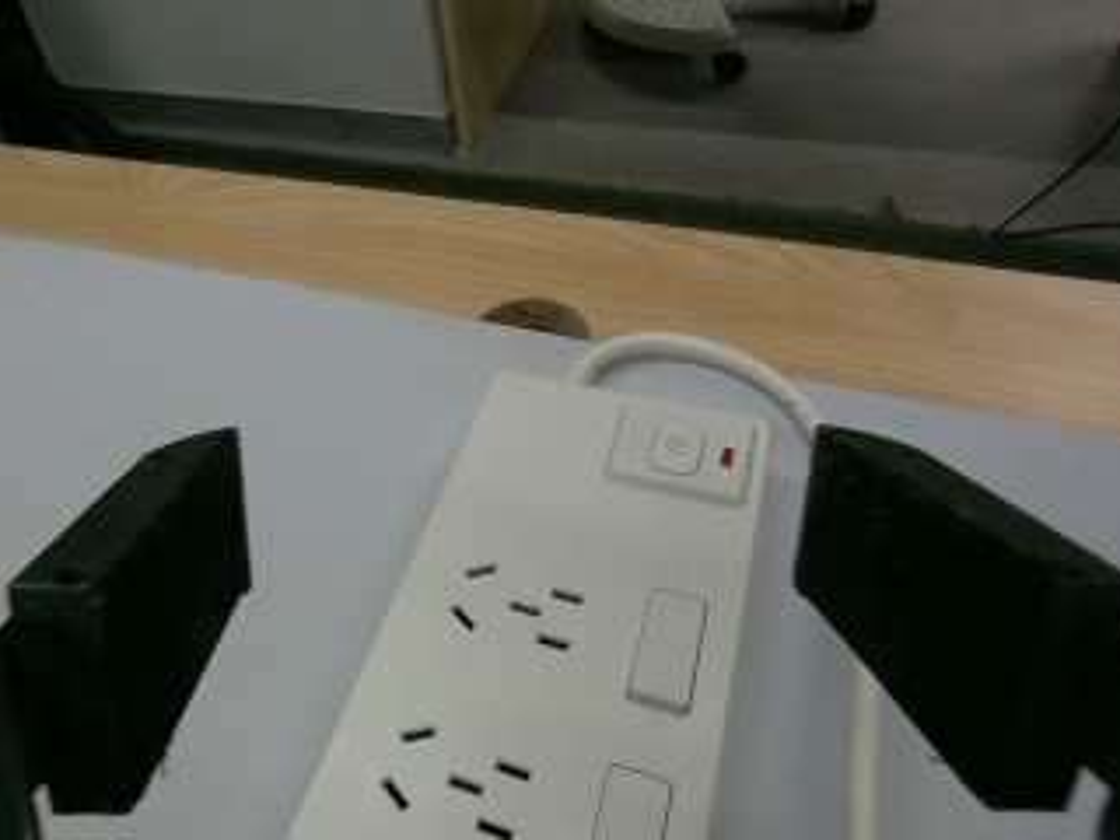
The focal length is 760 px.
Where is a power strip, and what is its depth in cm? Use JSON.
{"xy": [533, 722], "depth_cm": 17.3}
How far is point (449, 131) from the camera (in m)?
1.477
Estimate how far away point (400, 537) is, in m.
0.238
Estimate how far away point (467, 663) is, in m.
0.185
